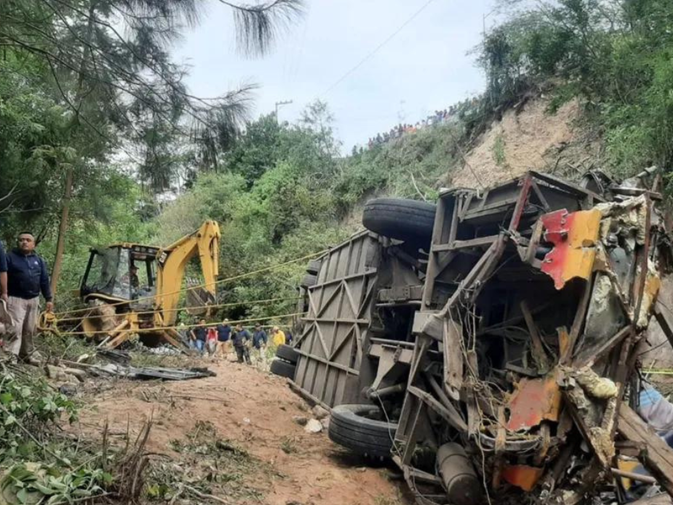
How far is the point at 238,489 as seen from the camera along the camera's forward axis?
4.48 metres

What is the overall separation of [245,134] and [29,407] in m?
2.68

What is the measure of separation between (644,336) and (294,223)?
2224cm

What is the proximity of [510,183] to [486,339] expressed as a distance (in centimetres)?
148

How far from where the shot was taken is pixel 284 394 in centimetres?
897

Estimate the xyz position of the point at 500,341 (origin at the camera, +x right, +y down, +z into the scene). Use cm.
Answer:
(153, 83, 525)

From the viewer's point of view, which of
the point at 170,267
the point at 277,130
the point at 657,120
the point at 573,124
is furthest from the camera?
the point at 277,130

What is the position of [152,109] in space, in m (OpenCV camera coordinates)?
(-1.51, -1.18, 4.66)

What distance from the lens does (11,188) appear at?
26.0ft

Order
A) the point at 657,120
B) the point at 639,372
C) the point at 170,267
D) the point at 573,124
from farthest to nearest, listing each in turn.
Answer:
the point at 573,124 > the point at 170,267 > the point at 657,120 > the point at 639,372

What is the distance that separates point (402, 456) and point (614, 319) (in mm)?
2220

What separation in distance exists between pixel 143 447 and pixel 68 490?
1.85 ft

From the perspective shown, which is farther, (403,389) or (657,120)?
(657,120)

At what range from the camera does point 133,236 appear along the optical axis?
2353cm

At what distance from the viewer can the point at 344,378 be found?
7003 mm

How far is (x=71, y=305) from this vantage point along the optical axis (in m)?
13.8

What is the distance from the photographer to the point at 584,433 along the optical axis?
3720 mm

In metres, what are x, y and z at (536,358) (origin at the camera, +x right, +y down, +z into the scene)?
(1.60, 0.85, 4.51)

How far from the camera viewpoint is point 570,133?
15598mm

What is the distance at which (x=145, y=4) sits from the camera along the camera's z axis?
4.31 meters

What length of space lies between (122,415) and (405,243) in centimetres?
355

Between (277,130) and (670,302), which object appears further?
(277,130)

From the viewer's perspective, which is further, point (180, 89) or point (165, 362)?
point (165, 362)
